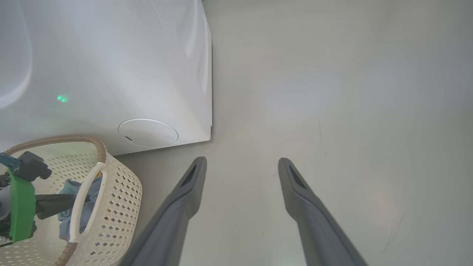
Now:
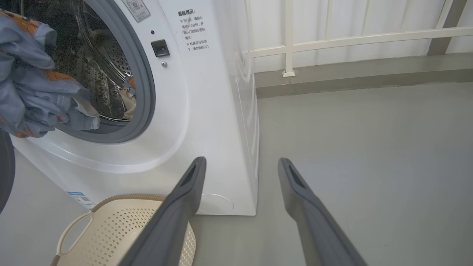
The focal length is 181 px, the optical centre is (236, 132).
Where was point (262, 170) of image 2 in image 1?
[217, 86]
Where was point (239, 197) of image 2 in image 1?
[178, 118]
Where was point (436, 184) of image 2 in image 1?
[421, 72]
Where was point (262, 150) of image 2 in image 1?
[216, 62]
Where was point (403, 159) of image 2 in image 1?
[384, 49]
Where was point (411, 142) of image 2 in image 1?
[394, 28]
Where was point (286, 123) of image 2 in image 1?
[246, 25]
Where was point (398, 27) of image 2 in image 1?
out of view
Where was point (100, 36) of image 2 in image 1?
out of view
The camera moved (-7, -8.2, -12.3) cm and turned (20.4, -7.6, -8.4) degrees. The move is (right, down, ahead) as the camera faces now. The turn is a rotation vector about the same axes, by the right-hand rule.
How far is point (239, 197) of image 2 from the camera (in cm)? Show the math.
In image 1: (178, 118)
Lens distortion: small
Without the rotation = (178, 118) rotated by (-20.4, 7.6, 8.4) degrees = (200, 176)
Shift in x = 200 - 239 = -39 px
Pixels from centre = 200 - 236 = -36 px
Depth = (focal length × move right - pixels from centre × move ahead) / shift = (181 × (-7) - (-36) × (-12.3)) / (-39) = (-1267 - 442.8) / (-39) = -1709.8 / (-39) = 43.8 cm
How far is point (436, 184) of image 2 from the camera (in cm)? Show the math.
In image 1: (421, 72)
Lens distortion: too large to triangulate
Depth by eye ≈ 48.2 cm
